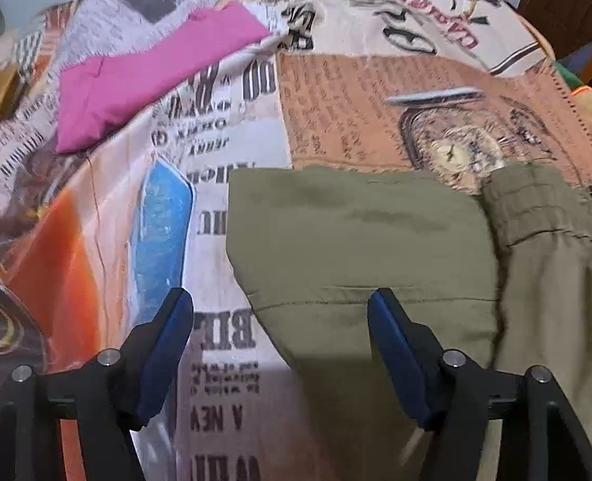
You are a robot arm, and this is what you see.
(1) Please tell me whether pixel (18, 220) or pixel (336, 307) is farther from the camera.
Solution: pixel (18, 220)
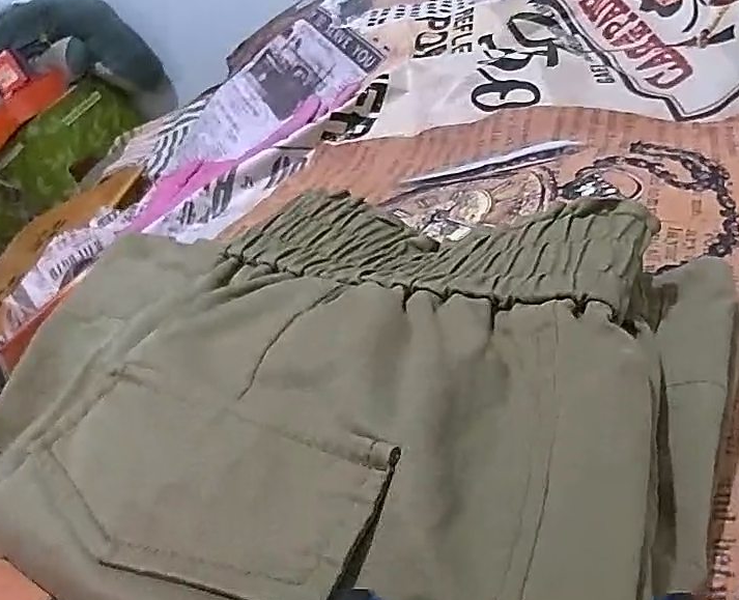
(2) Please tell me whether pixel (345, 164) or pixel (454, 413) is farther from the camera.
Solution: pixel (345, 164)
